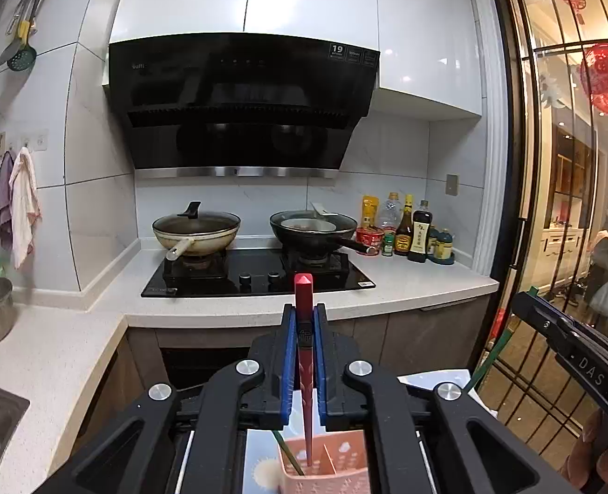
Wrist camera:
Estimate how far from the lens the surface at [196, 355] is. Use mm. A rough figure will do. Return JSON. -> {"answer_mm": 765}
Camera distance of the surface at [251, 450]? Use mm. A rough figure will do. Return JSON. -> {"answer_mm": 394}
whats closer to the camera the surface at [94, 232] or the surface at [327, 265]
Return JSON. -> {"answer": "surface at [94, 232]"}
what depth is the surface at [457, 366] at
Use mm. A rough figure will do. Return JSON. -> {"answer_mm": 1082}
I want to know how far the surface at [159, 302] is from the camera. Use mm. A rough figure will do. Return JSON. -> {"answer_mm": 749}
Tell me how far into the scene the surface at [150, 135] sits, measured from the camera. Use mm. A rough figure will do. Return JSON. -> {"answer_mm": 922}
